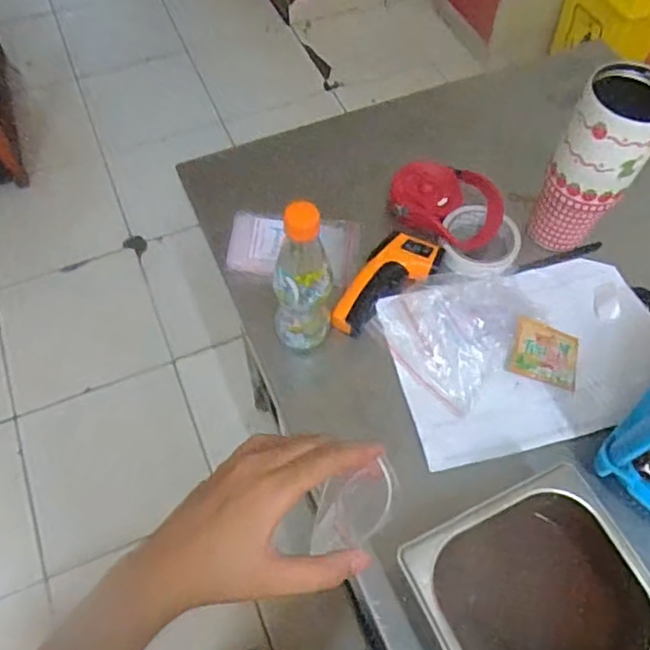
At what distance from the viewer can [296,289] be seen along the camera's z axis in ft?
1.886

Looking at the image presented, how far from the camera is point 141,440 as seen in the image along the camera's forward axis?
1584 millimetres

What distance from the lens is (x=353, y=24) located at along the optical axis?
236.8cm

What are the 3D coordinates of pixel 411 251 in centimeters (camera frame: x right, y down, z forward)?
(10.2, -8.7, 71.6)

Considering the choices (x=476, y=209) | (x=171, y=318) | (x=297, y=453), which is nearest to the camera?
(x=297, y=453)

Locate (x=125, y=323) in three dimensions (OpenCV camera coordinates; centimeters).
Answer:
(-54.9, -0.4, 167.2)

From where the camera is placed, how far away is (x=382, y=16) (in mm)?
2377

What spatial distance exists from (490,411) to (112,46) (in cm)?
196.0

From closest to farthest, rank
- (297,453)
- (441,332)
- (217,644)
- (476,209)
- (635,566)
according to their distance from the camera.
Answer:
(297,453) → (635,566) → (441,332) → (476,209) → (217,644)

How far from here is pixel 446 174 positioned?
778mm

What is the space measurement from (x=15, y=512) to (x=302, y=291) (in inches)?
55.39

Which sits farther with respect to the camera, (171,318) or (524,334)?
(171,318)

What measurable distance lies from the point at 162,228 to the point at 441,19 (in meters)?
1.470

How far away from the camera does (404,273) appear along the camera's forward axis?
712 millimetres

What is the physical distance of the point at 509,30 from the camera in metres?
2.142

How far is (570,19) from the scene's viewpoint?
2064mm

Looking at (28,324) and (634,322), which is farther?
(28,324)

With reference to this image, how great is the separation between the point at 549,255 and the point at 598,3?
166.5cm

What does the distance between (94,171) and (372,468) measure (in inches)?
70.94

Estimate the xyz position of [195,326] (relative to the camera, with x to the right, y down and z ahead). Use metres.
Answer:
(-0.362, 0.004, 1.695)

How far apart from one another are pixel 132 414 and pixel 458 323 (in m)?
1.161

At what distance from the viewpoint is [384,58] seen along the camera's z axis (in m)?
2.464

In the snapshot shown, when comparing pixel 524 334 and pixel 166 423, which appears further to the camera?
pixel 166 423
